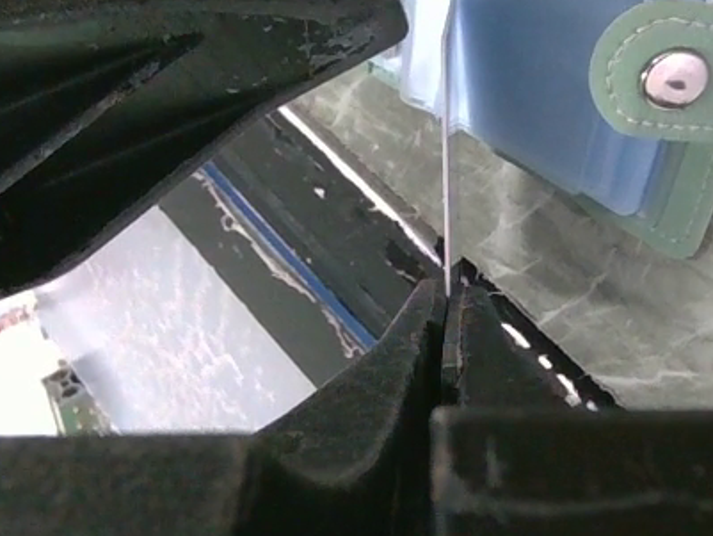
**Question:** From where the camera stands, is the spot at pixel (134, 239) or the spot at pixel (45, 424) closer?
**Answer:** spot at pixel (134, 239)

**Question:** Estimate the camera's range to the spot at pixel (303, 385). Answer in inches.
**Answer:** 13.4

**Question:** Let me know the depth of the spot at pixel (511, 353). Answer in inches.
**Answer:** 4.1

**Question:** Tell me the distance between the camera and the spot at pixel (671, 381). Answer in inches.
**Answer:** 6.9

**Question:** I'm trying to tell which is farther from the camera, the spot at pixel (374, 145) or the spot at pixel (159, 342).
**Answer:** spot at pixel (159, 342)

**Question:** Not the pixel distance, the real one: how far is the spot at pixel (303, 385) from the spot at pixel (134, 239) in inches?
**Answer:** 6.0

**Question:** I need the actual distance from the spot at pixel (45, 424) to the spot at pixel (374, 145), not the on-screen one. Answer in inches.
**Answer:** 26.3

